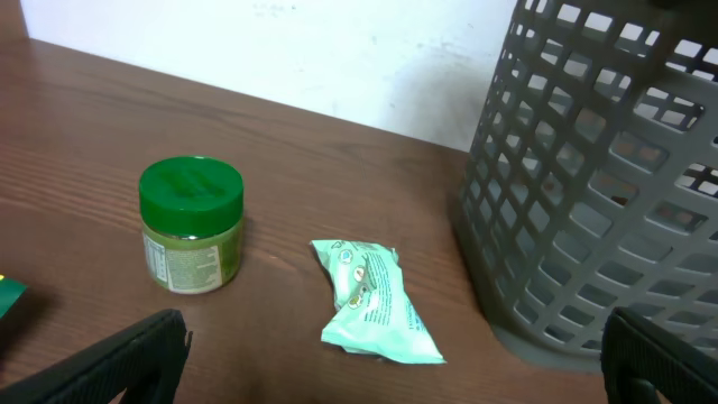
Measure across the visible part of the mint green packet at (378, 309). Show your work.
Physical size ~ 8.4 cm
Opposite edges: (373, 244), (383, 354)
Size in pixels = sqrt((383 - 373)**2 + (354 - 244)**2) = 110 px
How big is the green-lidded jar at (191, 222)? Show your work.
Physical size ~ 9.9 cm
Opposite edges: (191, 156), (191, 293)
Size in pixels = 293 - 156 = 137 px
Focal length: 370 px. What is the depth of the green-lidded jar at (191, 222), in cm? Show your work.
Distance from the camera = focal length * physical size / size in pixels = 370 * 9.9 / 137 = 26.7 cm
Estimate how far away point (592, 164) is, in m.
0.198
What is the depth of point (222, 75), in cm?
58.2
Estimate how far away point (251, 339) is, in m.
0.253
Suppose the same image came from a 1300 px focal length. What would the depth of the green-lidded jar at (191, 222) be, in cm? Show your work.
Distance from the camera = focal length * physical size / size in pixels = 1300 * 9.9 / 137 = 93.9 cm
